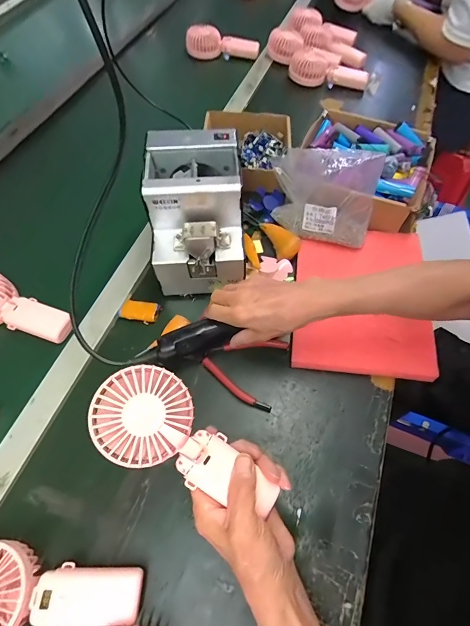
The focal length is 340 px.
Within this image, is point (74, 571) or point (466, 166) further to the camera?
point (466, 166)

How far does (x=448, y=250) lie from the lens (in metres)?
0.826

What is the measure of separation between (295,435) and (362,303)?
18.2 cm

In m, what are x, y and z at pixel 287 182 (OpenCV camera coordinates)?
(0.083, -0.202, 0.538)

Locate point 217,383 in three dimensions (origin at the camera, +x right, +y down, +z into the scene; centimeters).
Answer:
(-2.2, 9.7, 45.4)

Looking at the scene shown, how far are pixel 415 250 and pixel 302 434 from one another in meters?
0.365

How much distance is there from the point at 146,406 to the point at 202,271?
0.236 meters

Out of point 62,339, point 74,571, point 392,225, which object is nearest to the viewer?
point 74,571

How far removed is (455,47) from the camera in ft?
2.599

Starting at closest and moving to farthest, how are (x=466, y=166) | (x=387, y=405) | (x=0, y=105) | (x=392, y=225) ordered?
(x=387, y=405), (x=392, y=225), (x=0, y=105), (x=466, y=166)

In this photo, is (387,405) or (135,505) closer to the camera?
(135,505)

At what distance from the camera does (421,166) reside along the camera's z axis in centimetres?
55.1

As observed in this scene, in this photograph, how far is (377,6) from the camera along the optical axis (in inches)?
35.80

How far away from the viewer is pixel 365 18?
939 mm

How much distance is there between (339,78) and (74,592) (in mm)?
1009

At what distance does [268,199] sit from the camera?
0.584 metres

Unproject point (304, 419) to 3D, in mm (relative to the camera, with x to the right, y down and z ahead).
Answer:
(90, 138, 423)

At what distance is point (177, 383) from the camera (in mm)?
313

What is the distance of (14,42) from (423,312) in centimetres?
110.4

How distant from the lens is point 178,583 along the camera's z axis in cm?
33.5

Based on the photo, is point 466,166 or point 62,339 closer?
point 62,339

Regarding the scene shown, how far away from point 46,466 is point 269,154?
60.8cm

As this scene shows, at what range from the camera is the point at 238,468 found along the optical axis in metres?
0.287
